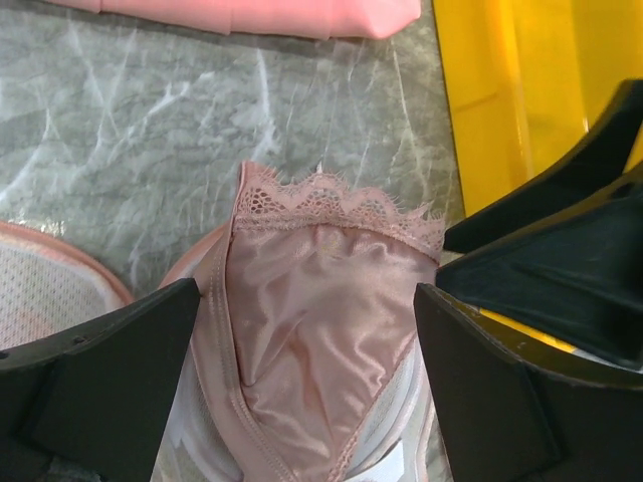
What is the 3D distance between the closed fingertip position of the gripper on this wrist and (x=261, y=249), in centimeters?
3.7

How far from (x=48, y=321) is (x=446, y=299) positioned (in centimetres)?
16.2

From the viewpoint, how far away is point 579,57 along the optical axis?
0.411 meters

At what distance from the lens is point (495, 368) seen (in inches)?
3.20

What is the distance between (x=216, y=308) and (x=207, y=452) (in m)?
0.069

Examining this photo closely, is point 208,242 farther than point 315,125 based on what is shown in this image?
No

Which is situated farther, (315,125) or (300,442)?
(315,125)

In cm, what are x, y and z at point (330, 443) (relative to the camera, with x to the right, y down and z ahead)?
(0.5, 10.2, 19.9)

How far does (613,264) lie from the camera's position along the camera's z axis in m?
0.147

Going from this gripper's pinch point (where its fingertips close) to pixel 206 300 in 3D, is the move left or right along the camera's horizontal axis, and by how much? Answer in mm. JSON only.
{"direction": "left", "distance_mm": 42}

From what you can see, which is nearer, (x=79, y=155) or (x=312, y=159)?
(x=79, y=155)

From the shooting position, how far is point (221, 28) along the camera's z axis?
0.197 meters

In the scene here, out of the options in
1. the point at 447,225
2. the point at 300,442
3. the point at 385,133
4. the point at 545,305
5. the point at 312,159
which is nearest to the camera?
the point at 545,305

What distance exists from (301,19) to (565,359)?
196 mm

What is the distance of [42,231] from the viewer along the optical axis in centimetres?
16.8

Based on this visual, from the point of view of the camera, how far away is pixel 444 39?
0.294 meters

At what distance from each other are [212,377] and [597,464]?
0.473 ft

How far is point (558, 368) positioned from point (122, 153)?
19.0 cm

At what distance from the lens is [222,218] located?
0.689ft

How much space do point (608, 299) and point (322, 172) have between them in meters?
0.159

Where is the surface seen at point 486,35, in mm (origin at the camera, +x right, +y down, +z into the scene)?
(110, -137, 257)

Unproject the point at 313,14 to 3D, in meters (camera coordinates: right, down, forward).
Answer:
(-0.003, -0.118, 0.201)

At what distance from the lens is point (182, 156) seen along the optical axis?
7.86 inches

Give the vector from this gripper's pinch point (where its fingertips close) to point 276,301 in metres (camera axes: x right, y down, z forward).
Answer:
(-0.014, 0.009, 0.034)

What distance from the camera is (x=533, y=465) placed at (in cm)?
6.9

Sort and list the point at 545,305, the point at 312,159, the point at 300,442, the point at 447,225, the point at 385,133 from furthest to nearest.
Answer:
the point at 447,225
the point at 385,133
the point at 312,159
the point at 300,442
the point at 545,305

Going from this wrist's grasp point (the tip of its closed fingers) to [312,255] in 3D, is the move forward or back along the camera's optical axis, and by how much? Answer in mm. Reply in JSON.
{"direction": "forward", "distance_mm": 38}
